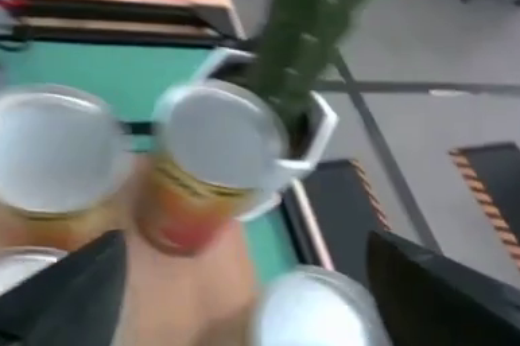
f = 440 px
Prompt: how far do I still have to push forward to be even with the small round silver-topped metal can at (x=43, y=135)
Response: 0.095 metres

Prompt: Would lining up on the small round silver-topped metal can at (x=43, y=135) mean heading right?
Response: No

